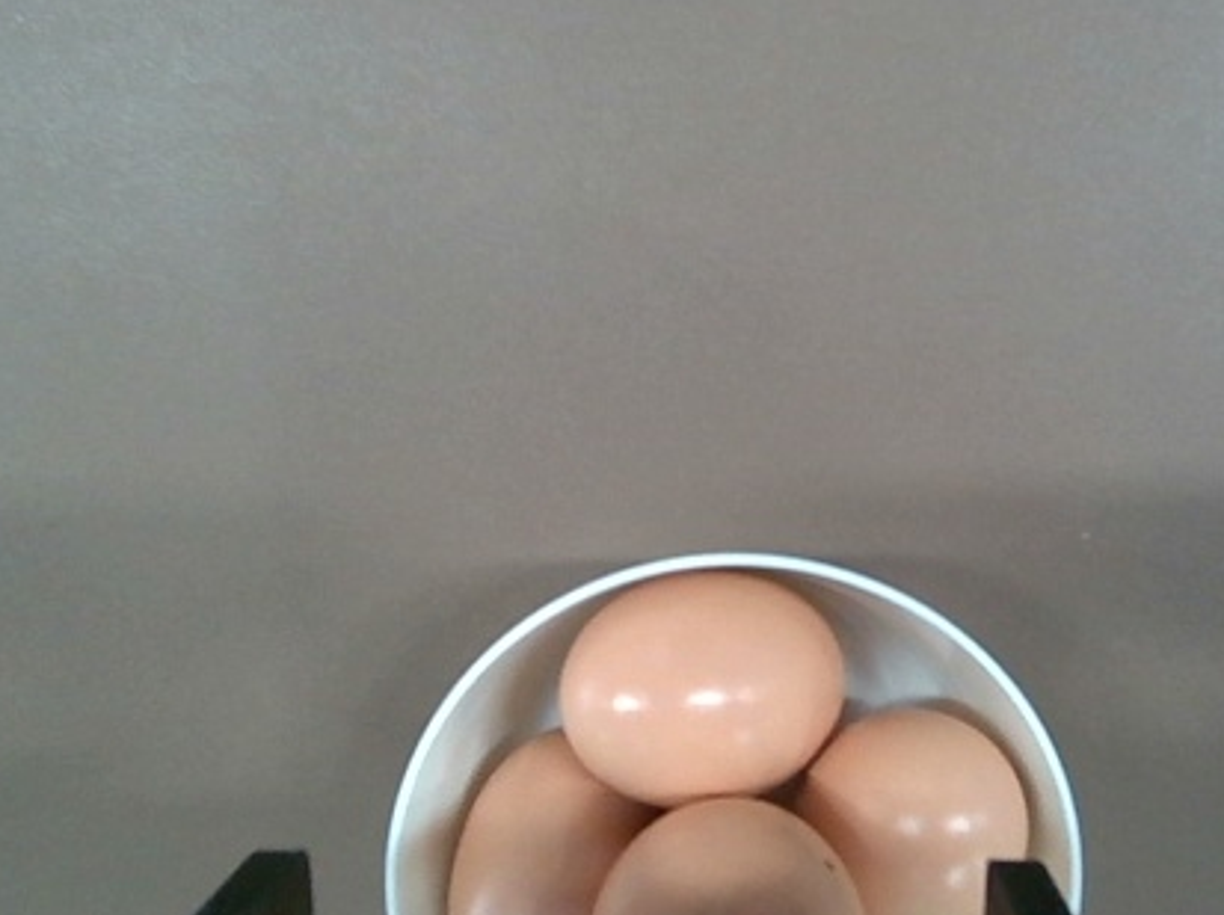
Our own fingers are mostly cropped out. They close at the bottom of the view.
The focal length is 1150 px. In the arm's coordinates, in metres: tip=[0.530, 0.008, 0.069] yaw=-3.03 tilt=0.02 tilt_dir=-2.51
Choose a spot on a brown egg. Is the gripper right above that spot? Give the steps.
Brown egg: pixel (703, 682)
Where the gripper would land: (661, 839)
Offset right in the picture ≈ 0.007 m
Offset up in the picture ≈ 0.021 m
Picture right, in the arm's axes = (cos(yaw), sin(yaw)) = (cos(-3.03), sin(-3.03)) = (-0.994, -0.111)
Picture up, in the arm's axes = (-sin(yaw), cos(yaw)) = (0.111, -0.994)
Move = offset right * picture right + offset up * picture up = 0.007 * (-0.994, -0.111) + 0.021 * (0.111, -0.994) = (-0.005, -0.022) m
New position = tip + move = (0.530, 0.008) + (-0.005, -0.022) = (0.525, -0.014) m
Length of the move = sqrt((-0.005)^2 + (-0.022)^2) = 0.023 m
Lined up (within 0.02 m)? 0.023 >= 0.02, so no
